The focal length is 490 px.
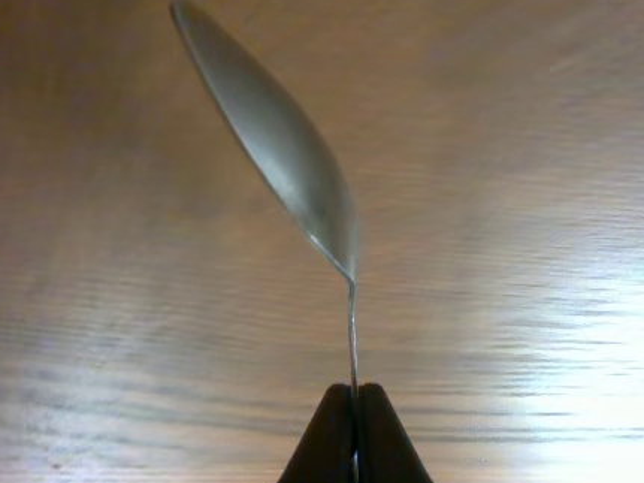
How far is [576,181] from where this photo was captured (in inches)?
4.83

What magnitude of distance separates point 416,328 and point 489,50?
77 mm

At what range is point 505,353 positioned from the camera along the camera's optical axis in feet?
0.474

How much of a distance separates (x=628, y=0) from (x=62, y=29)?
128 mm

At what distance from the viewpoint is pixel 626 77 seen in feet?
0.368

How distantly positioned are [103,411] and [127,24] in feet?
0.362

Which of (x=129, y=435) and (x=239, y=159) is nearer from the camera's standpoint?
(x=239, y=159)

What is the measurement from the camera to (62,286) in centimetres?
13.5

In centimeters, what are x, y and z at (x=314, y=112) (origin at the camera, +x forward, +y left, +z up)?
(11.6, 0.2, 3.1)

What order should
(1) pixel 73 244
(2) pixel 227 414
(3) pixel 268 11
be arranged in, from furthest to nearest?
1. (2) pixel 227 414
2. (1) pixel 73 244
3. (3) pixel 268 11

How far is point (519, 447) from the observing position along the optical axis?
0.160 m

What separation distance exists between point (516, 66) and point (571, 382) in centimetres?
10.0

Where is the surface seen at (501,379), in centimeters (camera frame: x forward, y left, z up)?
(14.8, -5.6, -4.3)

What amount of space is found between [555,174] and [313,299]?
7.3 cm

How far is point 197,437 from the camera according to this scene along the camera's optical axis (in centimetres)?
15.6

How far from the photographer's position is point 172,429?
0.507 feet

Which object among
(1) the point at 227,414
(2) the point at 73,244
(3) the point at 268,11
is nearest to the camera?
(3) the point at 268,11

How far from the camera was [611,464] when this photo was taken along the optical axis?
0.164 meters

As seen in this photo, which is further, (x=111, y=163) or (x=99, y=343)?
(x=99, y=343)

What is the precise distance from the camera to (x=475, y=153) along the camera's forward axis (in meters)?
0.120

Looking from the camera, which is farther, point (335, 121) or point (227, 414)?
point (227, 414)

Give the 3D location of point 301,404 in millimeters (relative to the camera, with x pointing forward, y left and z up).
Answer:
(151, 6, -50)
